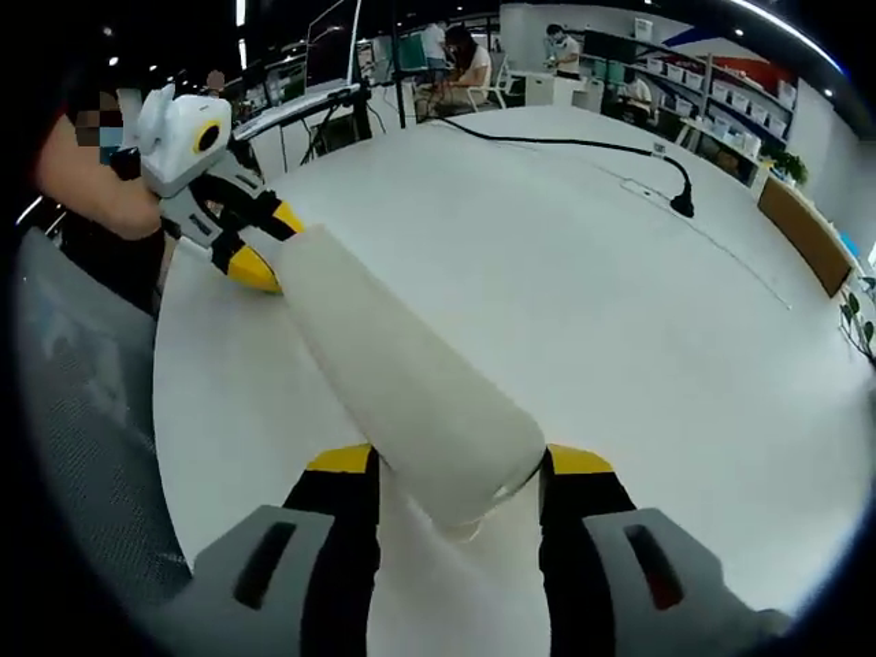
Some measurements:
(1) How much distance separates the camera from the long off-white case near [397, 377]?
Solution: 4.9 inches
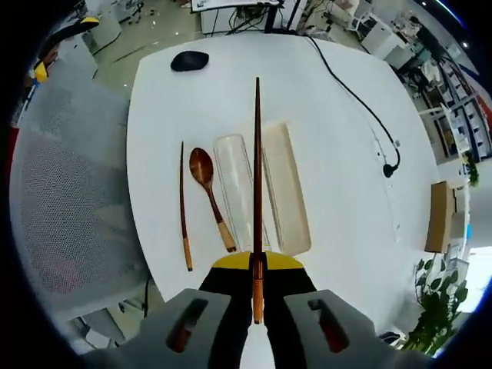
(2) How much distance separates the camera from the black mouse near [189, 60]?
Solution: 11.7 inches
